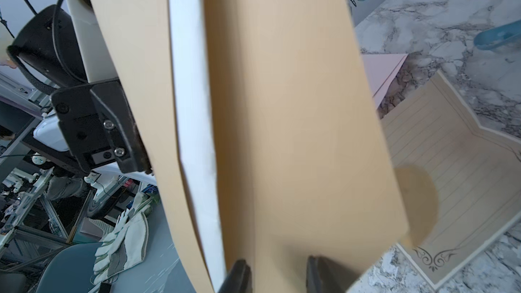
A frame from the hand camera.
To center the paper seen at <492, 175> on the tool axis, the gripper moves 25.9cm to the right and 7.8cm down.
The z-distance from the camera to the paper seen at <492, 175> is 28.7cm.
